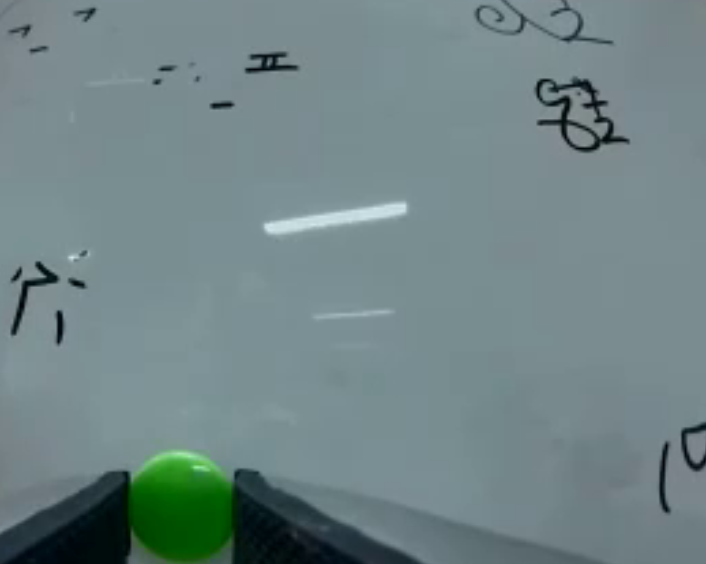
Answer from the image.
**depth check: the green magnet at pixel (181, 502) vs point (118, 14), which is farther**
point (118, 14)

**Point (467, 28): more than 90 mm from the lens or not? (yes/no)**
yes

**please estimate depth for point (494, 380)**
145 mm

